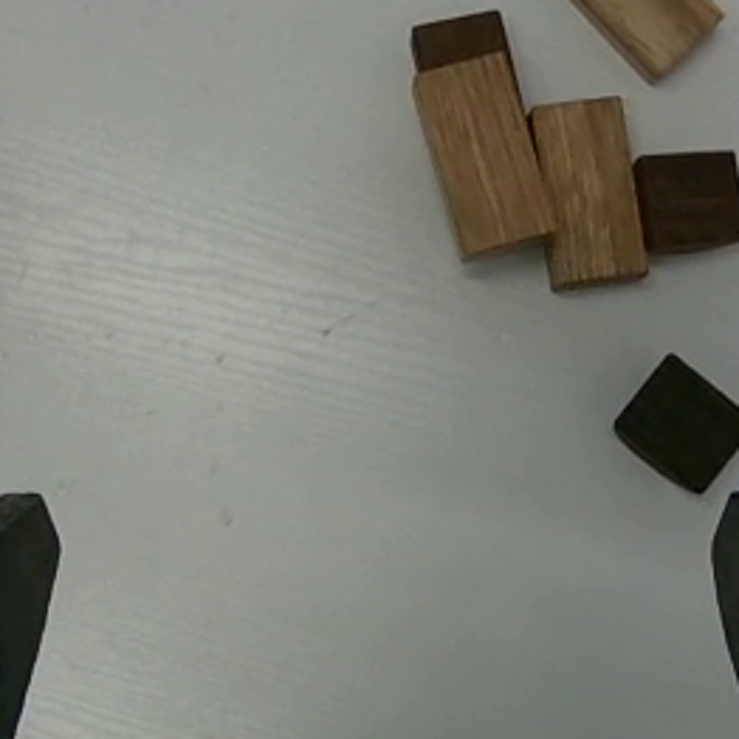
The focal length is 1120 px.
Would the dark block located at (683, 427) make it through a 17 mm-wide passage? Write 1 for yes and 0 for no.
0
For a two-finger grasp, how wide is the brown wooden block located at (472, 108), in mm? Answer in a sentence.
That'd be about 29 mm.
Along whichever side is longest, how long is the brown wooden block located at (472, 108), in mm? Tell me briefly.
58 mm end to end.
